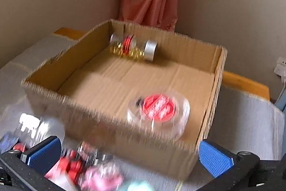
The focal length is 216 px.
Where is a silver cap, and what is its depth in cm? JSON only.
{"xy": [150, 50], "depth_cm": 39.9}
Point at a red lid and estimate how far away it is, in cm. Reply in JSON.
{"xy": [158, 111], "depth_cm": 27.2}
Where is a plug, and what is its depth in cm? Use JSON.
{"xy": [282, 66], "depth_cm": 93.3}
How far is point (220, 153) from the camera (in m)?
0.108
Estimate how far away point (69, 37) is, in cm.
51.7
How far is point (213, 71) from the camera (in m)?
0.405
